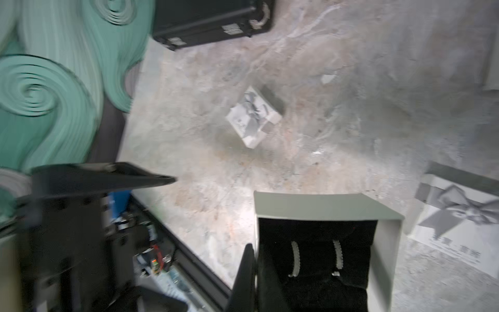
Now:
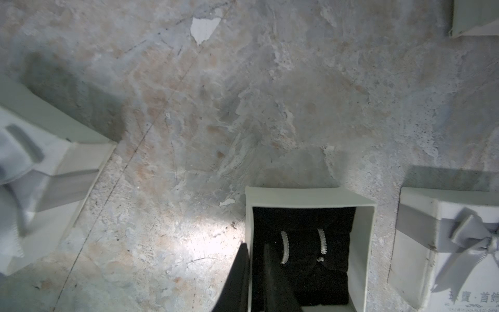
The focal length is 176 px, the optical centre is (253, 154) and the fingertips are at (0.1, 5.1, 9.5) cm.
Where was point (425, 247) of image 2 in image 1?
[422, 201]
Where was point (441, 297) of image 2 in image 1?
[426, 232]
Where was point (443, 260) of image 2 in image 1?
[432, 211]
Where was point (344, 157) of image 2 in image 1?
[386, 146]
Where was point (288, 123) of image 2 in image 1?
[357, 123]
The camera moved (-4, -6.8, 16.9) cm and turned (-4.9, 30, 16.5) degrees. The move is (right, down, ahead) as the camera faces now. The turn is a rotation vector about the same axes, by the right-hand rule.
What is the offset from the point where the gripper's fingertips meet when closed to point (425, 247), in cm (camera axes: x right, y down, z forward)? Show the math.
In image 1: (422, 201)
Lens distortion: small
Corrected for the turn = (422, 201) rotated by (4.9, -30, -16.5) degrees = (299, 150)
Disparity in x = 299 - 425 = -126 px
Pixels from centre = 299 - 253 = 46 px
Depth = (focal length * move right - pixels from centre * move ahead) / disparity = (176 * (-4) - 46 * 16.9) / (-126) = (-704 - 777.4) / (-126) = -1481.4 / (-126) = 11.8 cm
Right of the camera ~ 11.6 cm
Down from the camera ~ 5.8 cm
From the fingertips = (right, down, depth) - fingertips = (11.6, 5.8, 11.8) - (0.1, 5.1, 9.5) = (11.5, 0.7, 2.3) cm
Between the fingers? no
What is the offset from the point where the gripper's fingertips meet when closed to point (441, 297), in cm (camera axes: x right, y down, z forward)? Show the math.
In image 1: (426, 232)
Lens distortion: small
Corrected for the turn = (426, 232) rotated by (4.9, -30, -16.5) degrees = (306, 170)
Disparity in x = 306 - 441 = -135 px
Pixels from centre = 306 - 253 = 53 px
Depth = (focal length * move right - pixels from centre * move ahead) / disparity = (176 * (-4) - 53 * 16.9) / (-135) = (-704 - 895.7) / (-135) = -1599.7 / (-135) = 11.8 cm
Right of the camera ~ 12.7 cm
Down from the camera ~ 9.0 cm
From the fingertips = (right, down, depth) - fingertips = (12.7, 9.0, 11.8) - (0.1, 5.1, 9.5) = (12.6, 3.9, 2.3) cm
Between the fingers? no
